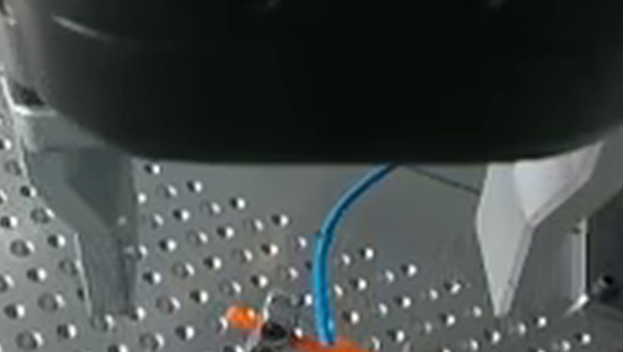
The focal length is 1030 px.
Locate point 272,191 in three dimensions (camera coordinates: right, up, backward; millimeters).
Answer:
(-17, -7, -455)

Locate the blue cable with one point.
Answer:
(323,269)

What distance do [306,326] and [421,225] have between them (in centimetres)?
9.2

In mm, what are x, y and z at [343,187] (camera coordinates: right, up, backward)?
(15, -5, -472)

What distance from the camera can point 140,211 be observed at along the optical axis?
1.378ft

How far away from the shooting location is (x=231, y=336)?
15.20 inches

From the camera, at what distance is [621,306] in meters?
0.464

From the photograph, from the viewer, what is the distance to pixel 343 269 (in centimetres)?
43.3

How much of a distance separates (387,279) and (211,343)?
9.5 cm

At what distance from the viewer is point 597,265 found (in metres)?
0.480

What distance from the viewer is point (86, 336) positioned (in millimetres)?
364

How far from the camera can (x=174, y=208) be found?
427 millimetres

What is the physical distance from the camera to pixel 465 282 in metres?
0.451

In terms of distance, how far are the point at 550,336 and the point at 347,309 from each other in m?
0.092
